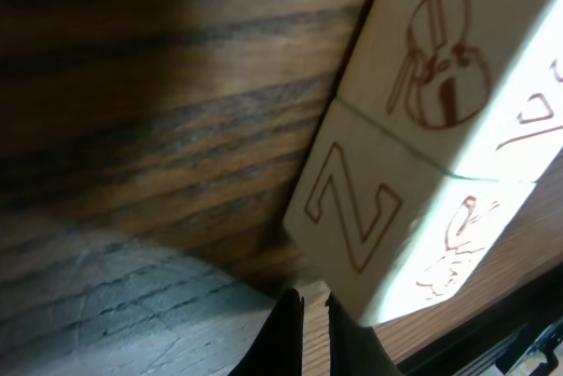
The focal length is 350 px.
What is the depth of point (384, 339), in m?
0.162
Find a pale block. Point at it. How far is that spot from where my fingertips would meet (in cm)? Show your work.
Where the fingertips would meet: pixel (307, 306), depth ≈ 9.5 cm
Pale block: pixel (394, 224), depth ≈ 5.5 cm
Forward = object depth − fingertip depth = 5.5 − 9.5 = -4.0 cm
Right of the fingertips ≈ 1.4 cm
Down from the fingertips ≈ -2.7 cm
Total distance = √(forward² + right² + down²) = √((-4.0)² + 1.4² + (-2.7)²) = 5.0 cm
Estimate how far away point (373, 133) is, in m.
0.058
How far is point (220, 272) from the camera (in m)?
0.077
